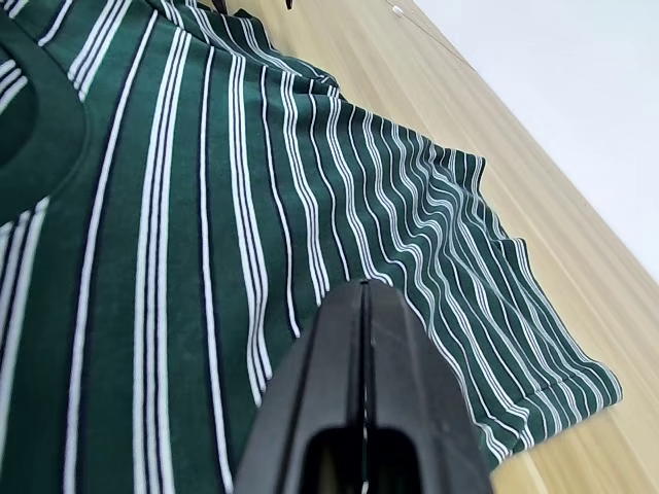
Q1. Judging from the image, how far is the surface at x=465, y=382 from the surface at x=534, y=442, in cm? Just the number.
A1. 5.7

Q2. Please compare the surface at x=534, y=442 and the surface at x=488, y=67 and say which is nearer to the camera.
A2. surface at x=534, y=442

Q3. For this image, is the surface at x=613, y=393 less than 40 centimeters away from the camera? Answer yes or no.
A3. Yes

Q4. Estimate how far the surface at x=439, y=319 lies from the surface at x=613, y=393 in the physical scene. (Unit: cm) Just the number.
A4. 18.8

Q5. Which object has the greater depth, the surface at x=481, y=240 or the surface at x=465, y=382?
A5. surface at x=481, y=240

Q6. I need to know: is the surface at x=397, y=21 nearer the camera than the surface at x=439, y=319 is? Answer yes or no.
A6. No

